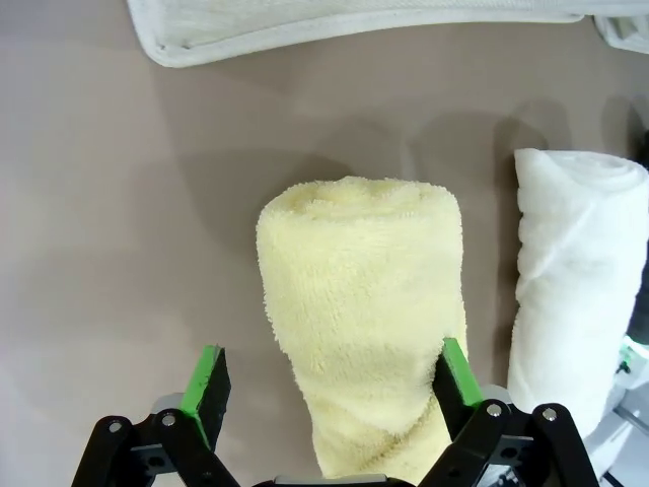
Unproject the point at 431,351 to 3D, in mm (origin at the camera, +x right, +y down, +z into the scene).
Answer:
(39, 37, 125)

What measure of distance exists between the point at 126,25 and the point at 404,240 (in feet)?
0.483

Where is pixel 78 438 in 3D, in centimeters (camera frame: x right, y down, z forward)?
(-15.0, 11.6, 16.8)

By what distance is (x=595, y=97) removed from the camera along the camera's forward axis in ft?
0.680

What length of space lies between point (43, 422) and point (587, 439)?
1101 mm

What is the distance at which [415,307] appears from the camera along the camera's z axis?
121 millimetres

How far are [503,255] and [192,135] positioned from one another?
0.192 meters

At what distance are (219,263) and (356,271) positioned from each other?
0.078 meters

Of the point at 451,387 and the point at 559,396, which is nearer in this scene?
the point at 451,387

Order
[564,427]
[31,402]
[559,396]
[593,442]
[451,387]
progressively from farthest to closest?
[593,442], [559,396], [31,402], [451,387], [564,427]

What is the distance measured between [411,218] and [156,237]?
0.363 ft

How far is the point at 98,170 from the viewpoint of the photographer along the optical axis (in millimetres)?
138

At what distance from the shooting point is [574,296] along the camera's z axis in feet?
0.544

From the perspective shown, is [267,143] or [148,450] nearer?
[148,450]

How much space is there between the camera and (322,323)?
119 millimetres

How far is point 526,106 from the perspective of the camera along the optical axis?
19.1 centimetres

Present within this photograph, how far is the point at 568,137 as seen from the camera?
207mm

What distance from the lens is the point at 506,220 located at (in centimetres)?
20.9

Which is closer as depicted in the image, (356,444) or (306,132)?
(356,444)

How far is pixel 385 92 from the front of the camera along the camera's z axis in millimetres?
165

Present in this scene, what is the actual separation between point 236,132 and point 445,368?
5.01 inches

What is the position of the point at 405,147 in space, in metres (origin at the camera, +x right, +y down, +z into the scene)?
(0.040, -0.051, 0.176)

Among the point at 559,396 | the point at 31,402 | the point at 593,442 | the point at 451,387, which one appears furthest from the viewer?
the point at 593,442
